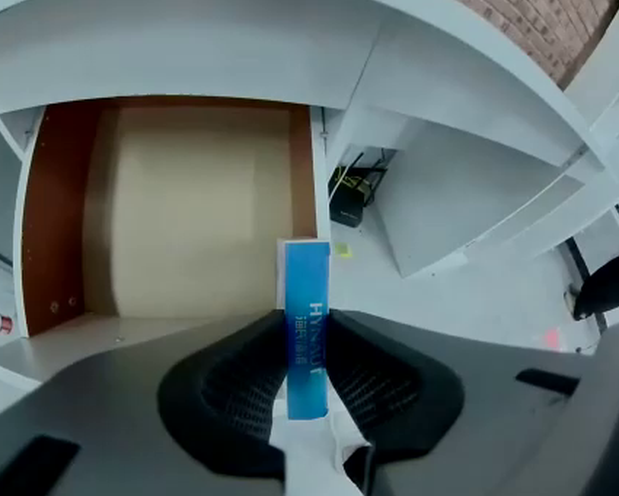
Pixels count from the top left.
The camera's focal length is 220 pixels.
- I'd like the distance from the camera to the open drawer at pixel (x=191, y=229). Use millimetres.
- The open drawer at pixel (x=191, y=229) is at a depth of 286 millimetres.
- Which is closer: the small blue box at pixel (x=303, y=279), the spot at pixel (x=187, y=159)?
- Comparing the small blue box at pixel (x=303, y=279) and the spot at pixel (x=187, y=159), the smaller distance from the camera belongs to the small blue box at pixel (x=303, y=279).
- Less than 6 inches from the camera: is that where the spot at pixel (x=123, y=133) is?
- No.
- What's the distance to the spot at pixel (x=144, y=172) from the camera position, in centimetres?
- Looking through the camera, the spot at pixel (x=144, y=172) is about 26.4 centimetres away.
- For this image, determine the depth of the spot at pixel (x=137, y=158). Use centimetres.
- From where the picture was taken, the spot at pixel (x=137, y=158) is about 25.8 centimetres away.
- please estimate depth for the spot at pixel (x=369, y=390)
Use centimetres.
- From the lens, the spot at pixel (x=369, y=390) is about 7.9 centimetres away.
